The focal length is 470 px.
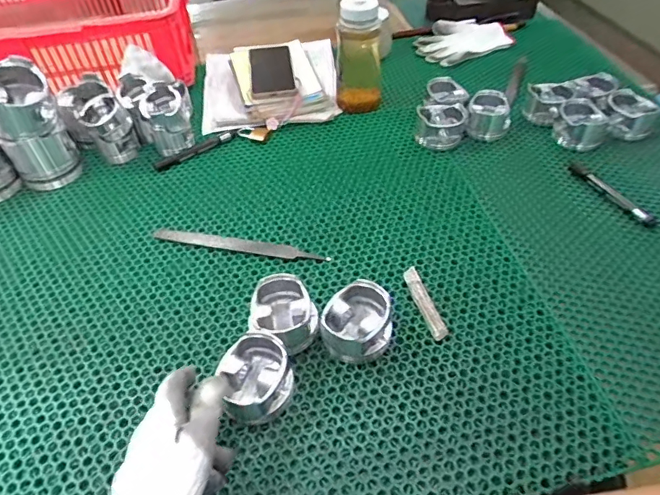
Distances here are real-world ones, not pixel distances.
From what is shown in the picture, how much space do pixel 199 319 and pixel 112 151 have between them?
1.199 ft

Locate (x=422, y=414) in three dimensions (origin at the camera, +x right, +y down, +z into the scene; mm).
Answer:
(89, 161, 455)

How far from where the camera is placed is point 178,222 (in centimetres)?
65.3

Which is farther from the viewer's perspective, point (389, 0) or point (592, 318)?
point (389, 0)

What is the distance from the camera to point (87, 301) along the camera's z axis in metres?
0.565

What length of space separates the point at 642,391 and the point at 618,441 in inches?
2.53

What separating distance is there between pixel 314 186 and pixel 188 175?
0.199 m

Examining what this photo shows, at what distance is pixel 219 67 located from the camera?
0.919m

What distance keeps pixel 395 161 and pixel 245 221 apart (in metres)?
0.252

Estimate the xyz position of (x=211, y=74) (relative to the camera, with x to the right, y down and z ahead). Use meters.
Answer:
(-0.231, -0.336, 0.916)

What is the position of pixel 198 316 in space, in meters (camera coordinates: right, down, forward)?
(-0.151, 0.079, 0.543)

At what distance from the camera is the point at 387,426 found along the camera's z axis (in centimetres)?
44.8

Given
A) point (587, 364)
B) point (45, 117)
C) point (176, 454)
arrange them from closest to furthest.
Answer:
1. point (176, 454)
2. point (587, 364)
3. point (45, 117)

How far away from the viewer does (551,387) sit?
465 millimetres

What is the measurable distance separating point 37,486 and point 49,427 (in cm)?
5.5

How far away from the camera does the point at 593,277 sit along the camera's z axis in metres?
0.550

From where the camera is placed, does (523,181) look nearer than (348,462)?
No

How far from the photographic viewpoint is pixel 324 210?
0.658 m

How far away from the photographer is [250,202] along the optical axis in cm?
67.7

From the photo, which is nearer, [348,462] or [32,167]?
[348,462]

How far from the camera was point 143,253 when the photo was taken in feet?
2.018

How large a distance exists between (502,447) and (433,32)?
0.889 m

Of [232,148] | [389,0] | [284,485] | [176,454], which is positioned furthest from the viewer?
[389,0]
